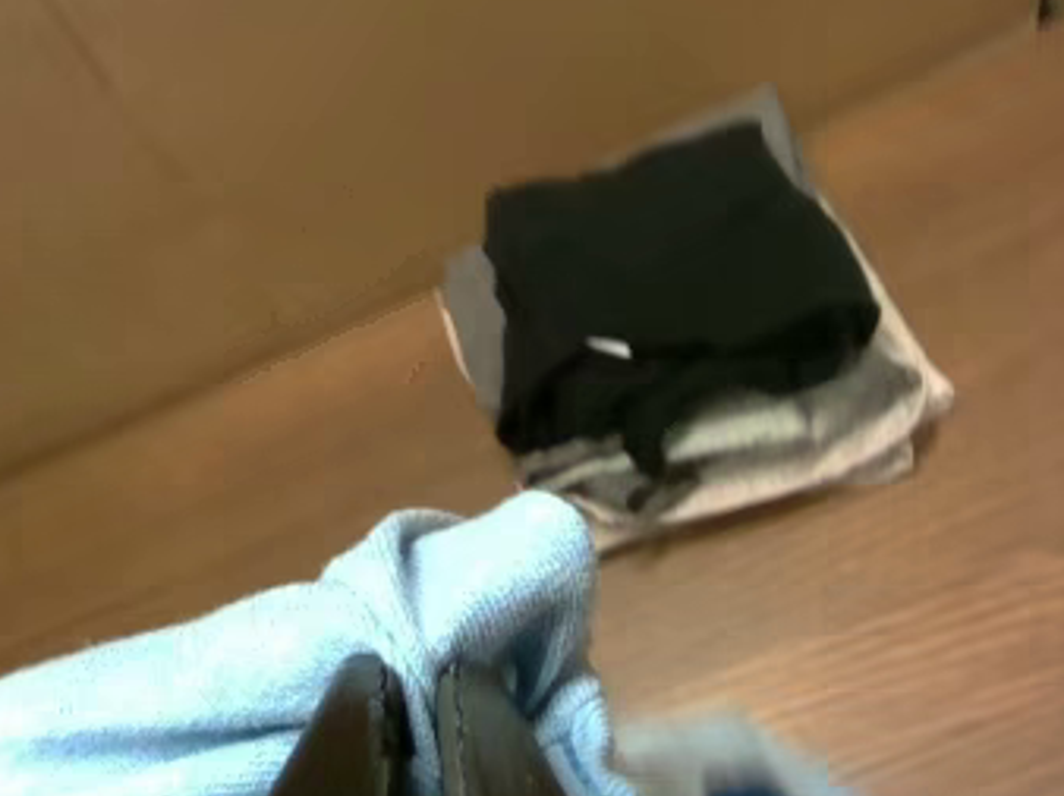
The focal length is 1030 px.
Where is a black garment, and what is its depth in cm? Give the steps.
Pixel: (672, 253)
Edge pixels: (505, 352), (854, 256)
Size in pixels = √((854 − 505)² + (352 − 256)²) = 362 px
True size ≈ 20.7 cm
Distance from the camera = focal length × true size ÷ size in pixels = 1030 × 20.7 ÷ 362 = 58.9 cm
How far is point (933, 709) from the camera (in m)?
0.54
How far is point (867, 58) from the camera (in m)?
0.80
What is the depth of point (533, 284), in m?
0.63
